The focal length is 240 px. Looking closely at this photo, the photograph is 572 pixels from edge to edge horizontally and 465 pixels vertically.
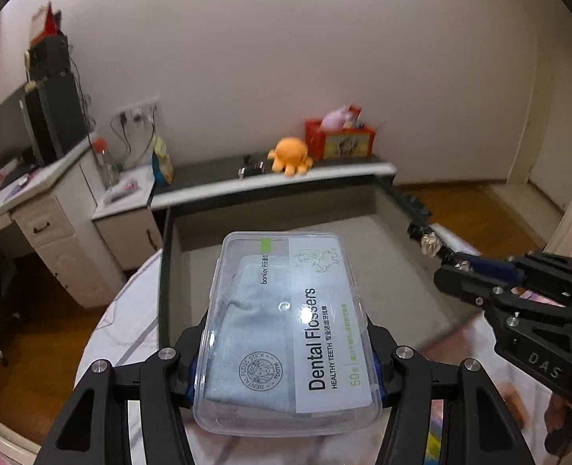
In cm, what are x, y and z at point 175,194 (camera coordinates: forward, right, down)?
(96.2, -47.1, -16.4)

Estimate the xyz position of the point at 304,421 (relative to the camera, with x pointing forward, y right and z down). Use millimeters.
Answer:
(58, 6, 57)

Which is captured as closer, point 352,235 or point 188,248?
point 188,248

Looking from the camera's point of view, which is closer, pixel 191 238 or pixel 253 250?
pixel 253 250

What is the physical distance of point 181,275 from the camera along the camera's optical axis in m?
0.237

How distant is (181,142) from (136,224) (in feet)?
1.585

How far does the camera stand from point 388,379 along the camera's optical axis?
0.217 ft

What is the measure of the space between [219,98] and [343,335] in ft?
3.998

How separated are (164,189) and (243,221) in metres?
0.872

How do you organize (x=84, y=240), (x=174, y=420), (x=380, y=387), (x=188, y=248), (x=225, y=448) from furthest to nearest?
1. (x=84, y=240)
2. (x=188, y=248)
3. (x=225, y=448)
4. (x=380, y=387)
5. (x=174, y=420)

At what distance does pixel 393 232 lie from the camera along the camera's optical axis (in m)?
0.303

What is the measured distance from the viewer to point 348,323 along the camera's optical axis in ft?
0.282

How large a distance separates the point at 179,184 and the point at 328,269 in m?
1.066

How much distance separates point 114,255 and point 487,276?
128.6cm

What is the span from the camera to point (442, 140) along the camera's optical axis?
1.532 metres

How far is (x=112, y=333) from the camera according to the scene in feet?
0.645

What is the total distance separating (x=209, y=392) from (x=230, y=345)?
19mm

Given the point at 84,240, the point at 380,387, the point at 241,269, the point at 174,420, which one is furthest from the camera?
the point at 84,240

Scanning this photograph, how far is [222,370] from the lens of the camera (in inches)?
2.76

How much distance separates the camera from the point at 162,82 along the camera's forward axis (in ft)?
2.897

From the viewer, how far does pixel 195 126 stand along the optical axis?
108.0 centimetres

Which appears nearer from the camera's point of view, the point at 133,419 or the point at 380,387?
the point at 380,387

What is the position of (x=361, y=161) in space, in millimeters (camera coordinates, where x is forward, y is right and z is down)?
(1182, 389, -369)
